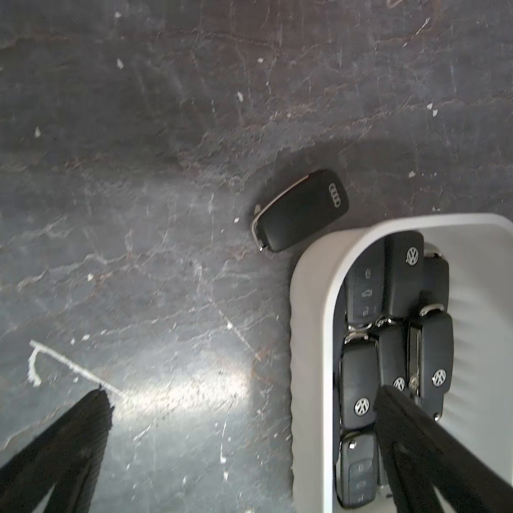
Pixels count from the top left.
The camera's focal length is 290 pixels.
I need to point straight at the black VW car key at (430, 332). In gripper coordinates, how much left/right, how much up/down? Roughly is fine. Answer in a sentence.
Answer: It's 14 cm right and 7 cm down in the gripper's frame.
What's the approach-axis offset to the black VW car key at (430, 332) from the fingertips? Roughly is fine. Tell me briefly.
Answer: Still 10 cm.
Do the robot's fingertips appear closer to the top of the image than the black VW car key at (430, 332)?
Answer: No.
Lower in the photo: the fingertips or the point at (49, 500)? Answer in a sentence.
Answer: The point at (49, 500) is lower in the photo.
